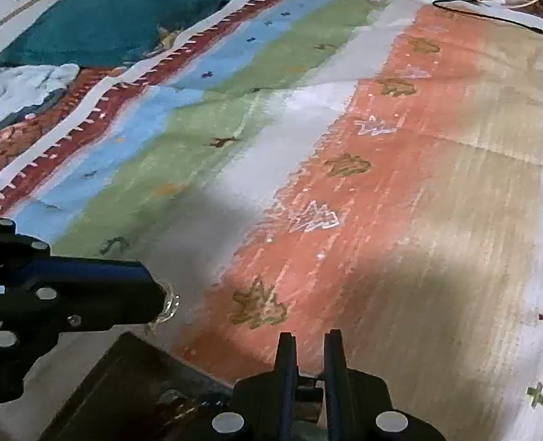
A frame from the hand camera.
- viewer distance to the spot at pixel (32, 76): 635 millimetres
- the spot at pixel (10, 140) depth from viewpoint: 517 millimetres
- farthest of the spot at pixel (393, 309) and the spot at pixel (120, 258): The spot at pixel (120, 258)
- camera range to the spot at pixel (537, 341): 201 millimetres
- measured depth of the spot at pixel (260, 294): 272 millimetres
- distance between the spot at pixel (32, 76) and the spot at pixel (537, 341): 841 millimetres
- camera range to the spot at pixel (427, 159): 332 millimetres
